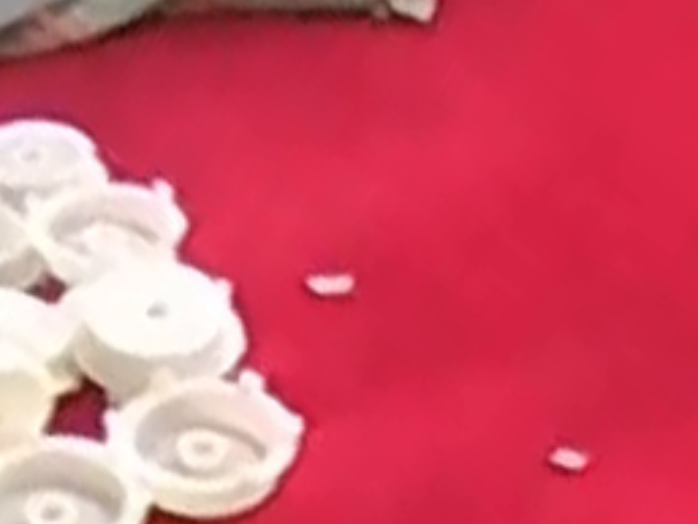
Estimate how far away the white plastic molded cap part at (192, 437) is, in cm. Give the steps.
Endpoints: (106, 440), (302, 440)
Actual span: about 6.4 cm
Span in the image = 302 - 106 = 196 px
Focal length: about 2070 px
Depth = focal length * actual span / span in the image = 2070 * 6.4 / 196 = 67.6 cm
